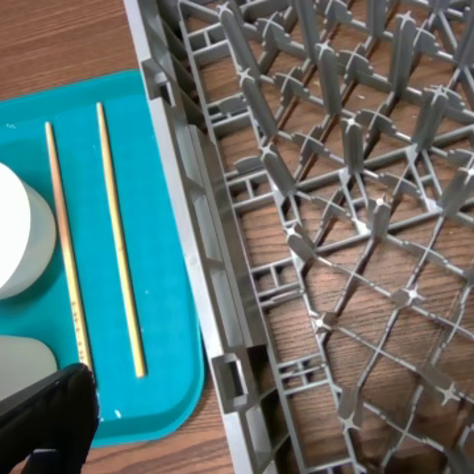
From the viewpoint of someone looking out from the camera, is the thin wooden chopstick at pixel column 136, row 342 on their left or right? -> Left.
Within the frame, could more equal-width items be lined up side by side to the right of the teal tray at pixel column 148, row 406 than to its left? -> Yes.
